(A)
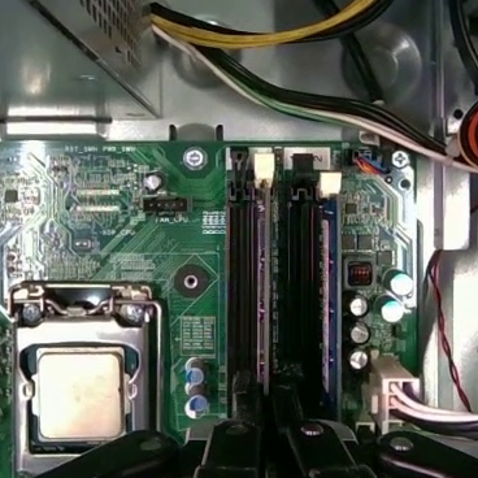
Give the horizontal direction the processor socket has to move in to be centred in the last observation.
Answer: right
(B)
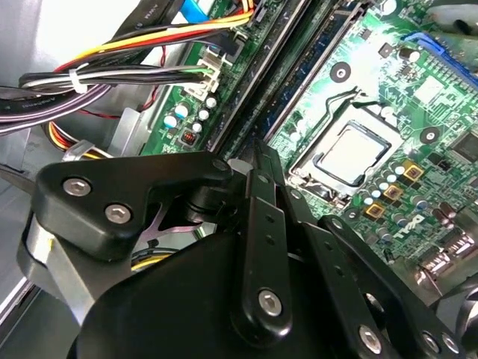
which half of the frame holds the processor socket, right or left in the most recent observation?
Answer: right
